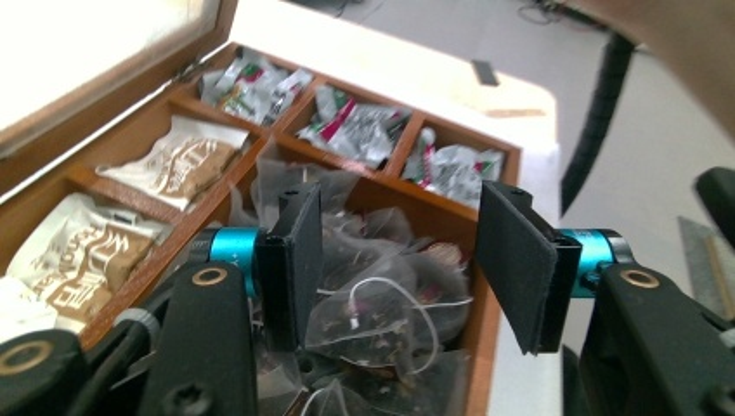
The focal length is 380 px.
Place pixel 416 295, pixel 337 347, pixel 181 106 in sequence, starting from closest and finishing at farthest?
pixel 337 347, pixel 416 295, pixel 181 106

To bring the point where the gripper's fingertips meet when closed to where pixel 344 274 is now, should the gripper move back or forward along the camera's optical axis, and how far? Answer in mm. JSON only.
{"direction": "forward", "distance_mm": 34}

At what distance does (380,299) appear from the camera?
0.14 meters

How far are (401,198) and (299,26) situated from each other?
0.945 feet

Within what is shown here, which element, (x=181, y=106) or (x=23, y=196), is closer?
(x=23, y=196)

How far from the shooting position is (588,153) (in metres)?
0.27

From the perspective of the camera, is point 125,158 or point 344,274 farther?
point 125,158

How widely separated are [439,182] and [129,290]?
0.14m

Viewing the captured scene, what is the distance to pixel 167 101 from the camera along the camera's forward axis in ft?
0.64

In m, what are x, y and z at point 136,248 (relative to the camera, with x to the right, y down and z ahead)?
(-0.092, 0.016, 0.148)

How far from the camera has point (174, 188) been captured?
6.56 inches

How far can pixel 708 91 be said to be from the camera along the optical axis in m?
0.20

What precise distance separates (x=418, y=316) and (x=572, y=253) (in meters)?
0.08

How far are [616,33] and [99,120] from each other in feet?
0.91

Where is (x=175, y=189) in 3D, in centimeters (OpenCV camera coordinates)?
(-8.5, -0.8, 16.6)

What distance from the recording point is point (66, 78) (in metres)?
0.15

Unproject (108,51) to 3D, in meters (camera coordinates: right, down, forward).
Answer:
(-0.110, -0.067, 0.158)

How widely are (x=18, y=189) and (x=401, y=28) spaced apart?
6.307 feet

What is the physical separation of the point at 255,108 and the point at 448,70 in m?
0.26

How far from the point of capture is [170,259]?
0.460 feet

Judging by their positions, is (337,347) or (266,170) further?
(266,170)

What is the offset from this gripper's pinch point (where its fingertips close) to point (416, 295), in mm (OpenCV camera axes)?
(11, 36, 50)

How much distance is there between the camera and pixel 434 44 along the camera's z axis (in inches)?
70.32

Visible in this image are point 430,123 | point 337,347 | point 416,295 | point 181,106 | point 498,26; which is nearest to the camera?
point 337,347

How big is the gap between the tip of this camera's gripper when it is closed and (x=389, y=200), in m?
0.07

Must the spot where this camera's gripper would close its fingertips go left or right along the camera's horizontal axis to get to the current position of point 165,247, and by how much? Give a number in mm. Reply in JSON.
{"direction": "left", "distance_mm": 87}

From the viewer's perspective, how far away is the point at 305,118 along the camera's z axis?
8.53 inches
